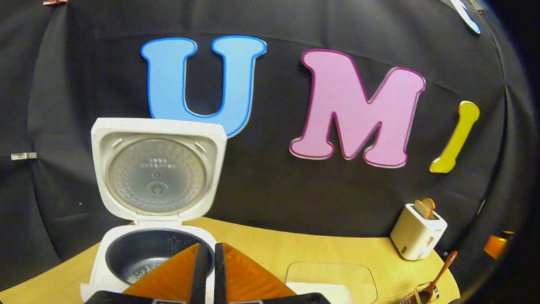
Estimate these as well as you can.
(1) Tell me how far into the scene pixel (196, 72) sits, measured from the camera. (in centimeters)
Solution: about 49.8 cm
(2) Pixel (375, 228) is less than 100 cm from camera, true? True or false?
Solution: true
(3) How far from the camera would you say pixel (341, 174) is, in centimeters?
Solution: about 59.1 cm
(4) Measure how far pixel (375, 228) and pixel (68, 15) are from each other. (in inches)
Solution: about 57.8 in
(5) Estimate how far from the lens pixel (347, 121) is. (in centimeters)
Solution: about 53.1 cm
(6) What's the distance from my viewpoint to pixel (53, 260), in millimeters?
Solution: about 398 mm
